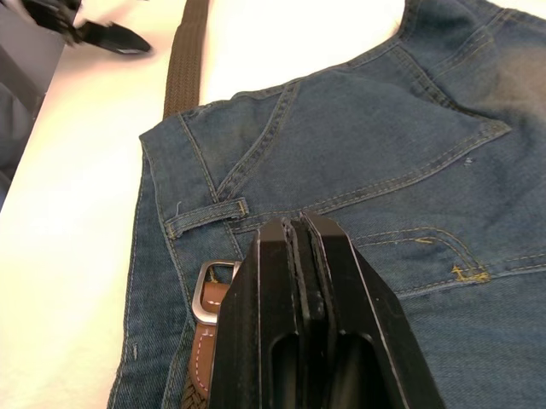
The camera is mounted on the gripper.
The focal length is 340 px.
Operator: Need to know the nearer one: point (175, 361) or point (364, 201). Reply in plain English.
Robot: Point (175, 361) is the nearer one.
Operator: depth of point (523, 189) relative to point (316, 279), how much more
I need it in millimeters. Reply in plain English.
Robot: About 148 mm further away.
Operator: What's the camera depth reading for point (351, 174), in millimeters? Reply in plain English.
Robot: That's 249 mm.
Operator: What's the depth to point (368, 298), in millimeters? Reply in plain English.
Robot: 62 mm.
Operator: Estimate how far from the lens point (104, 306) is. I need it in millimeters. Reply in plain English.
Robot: I'd say 226 mm.
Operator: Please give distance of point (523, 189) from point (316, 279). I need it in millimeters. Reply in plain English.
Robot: My estimate is 216 mm.
